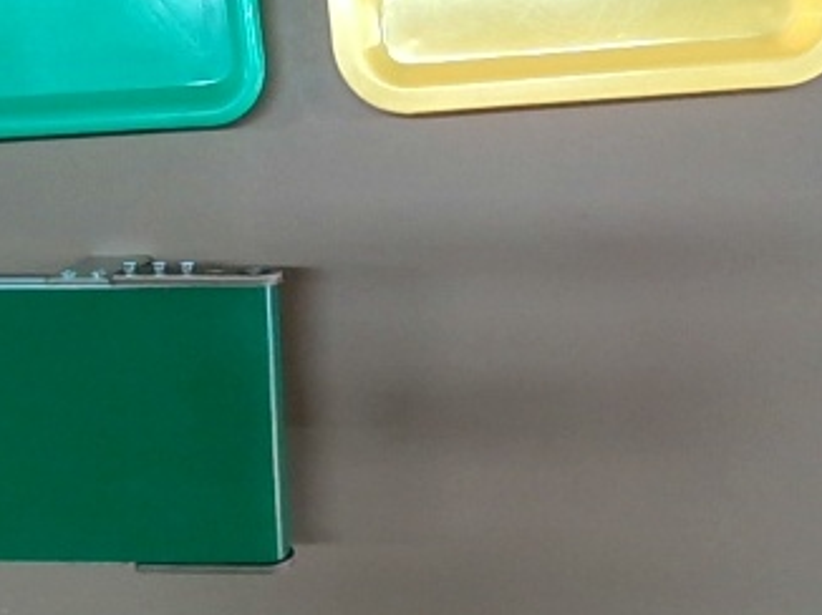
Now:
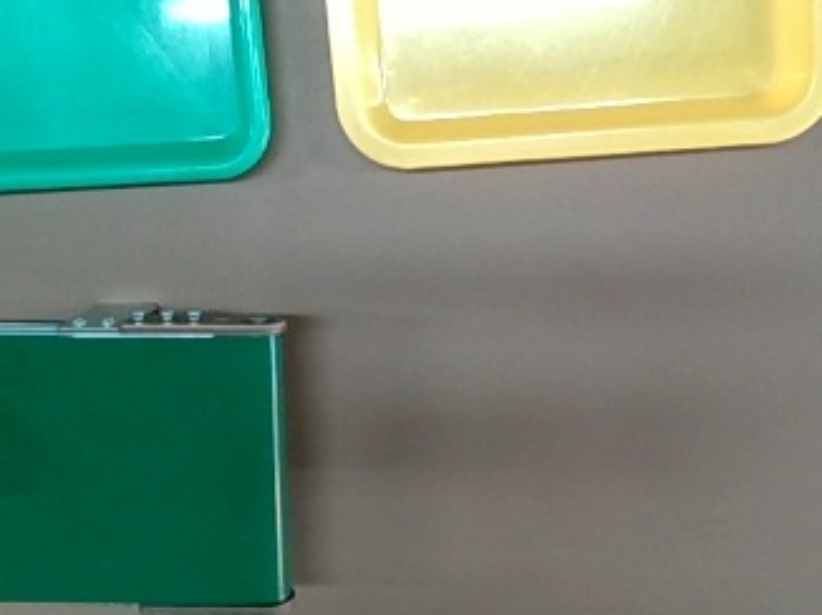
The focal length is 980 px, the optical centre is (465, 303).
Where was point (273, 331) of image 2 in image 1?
[269, 282]
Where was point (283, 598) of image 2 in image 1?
[282, 557]
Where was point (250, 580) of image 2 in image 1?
[249, 539]
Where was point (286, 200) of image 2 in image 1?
[281, 147]
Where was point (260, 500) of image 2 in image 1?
[258, 456]
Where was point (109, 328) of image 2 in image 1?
[99, 280]
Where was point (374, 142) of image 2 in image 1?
[372, 86]
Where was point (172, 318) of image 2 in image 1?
[164, 270]
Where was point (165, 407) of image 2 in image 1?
[158, 361]
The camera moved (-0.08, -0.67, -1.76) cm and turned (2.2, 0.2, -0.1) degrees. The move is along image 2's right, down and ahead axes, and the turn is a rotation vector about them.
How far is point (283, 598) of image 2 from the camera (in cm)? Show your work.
In image 1: (282, 557)
Lens distortion: small
Corrected for the turn = (282, 557) rotated by (-2.2, -0.2, 0.1) degrees = (276, 597)
Disparity in x = 276 − 283 = -7 px, too small to triangulate
Depth ≈ 53.0 cm
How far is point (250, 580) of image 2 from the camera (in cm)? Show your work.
In image 1: (249, 539)
Lens distortion: small
Corrected for the turn = (249, 539) rotated by (-2.2, -0.2, 0.1) degrees = (243, 579)
Disparity in x = 243 − 250 = -7 px, too small to triangulate
Depth ≈ 52.5 cm
